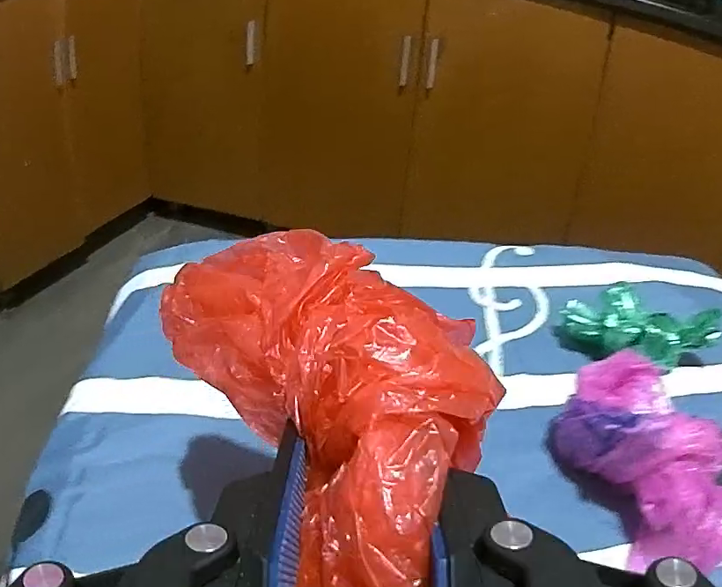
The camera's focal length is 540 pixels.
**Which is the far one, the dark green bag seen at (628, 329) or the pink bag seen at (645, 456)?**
the dark green bag

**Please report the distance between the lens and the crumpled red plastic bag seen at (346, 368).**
approximately 0.103m

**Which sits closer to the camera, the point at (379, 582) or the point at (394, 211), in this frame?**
the point at (379, 582)

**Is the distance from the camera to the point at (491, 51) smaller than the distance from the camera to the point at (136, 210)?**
yep

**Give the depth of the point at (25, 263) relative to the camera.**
approximately 1.147m

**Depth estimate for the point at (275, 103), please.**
approximately 1.229m

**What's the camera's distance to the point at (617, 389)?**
approximately 0.259m

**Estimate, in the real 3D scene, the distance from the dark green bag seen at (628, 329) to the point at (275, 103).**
approximately 1.082m

